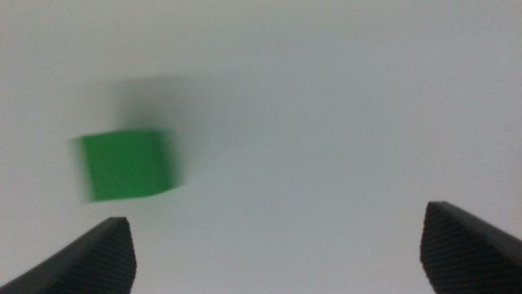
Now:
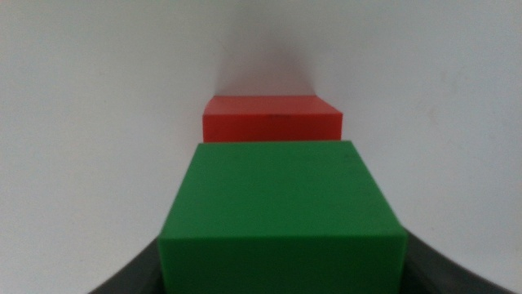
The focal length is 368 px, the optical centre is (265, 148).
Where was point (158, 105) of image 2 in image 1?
out of view
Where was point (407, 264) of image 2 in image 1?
on the gripper
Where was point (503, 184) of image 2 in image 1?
out of view
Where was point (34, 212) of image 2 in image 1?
out of view
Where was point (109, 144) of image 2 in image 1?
out of view
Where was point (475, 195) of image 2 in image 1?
out of view
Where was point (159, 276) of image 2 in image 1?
on the gripper
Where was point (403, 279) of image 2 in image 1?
on the gripper
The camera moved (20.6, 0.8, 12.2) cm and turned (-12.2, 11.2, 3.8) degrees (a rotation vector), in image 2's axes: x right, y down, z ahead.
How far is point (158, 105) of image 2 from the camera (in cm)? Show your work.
Match in image 1: out of view, so can't triangulate
Estimated depth ≈ 17.3 cm
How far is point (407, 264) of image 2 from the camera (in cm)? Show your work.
Match in image 1: it moves with the camera, so can't triangulate
Estimated depth ≈ 8.0 cm
